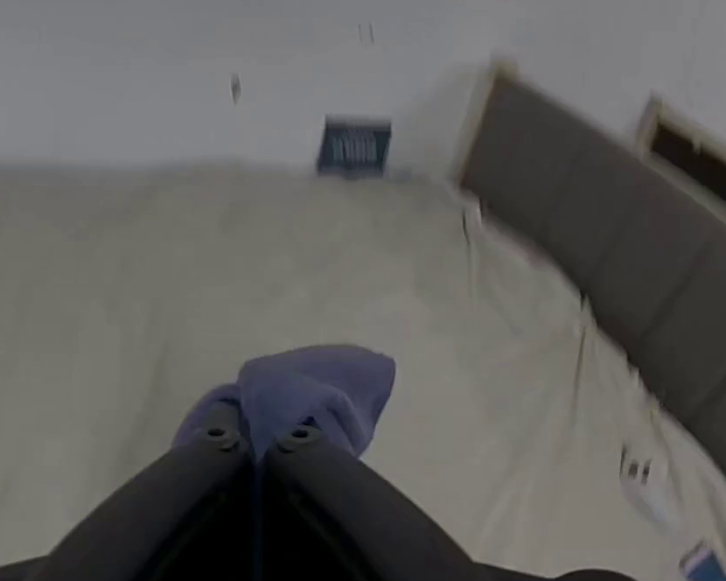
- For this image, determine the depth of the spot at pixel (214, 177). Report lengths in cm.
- The camera sees the spot at pixel (214, 177) at a depth of 101.8 cm.
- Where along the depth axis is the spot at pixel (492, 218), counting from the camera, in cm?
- The spot at pixel (492, 218) lies at roughly 113.9 cm from the camera.
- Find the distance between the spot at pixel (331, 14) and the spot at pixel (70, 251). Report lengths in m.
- As the crow flies, the spot at pixel (331, 14) to the spot at pixel (70, 251) is 0.730 m.
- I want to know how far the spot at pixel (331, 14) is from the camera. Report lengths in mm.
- The z-distance from the camera to the spot at pixel (331, 14) is 956 mm.
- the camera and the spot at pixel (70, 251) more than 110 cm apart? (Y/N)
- N
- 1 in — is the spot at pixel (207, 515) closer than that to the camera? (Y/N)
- N
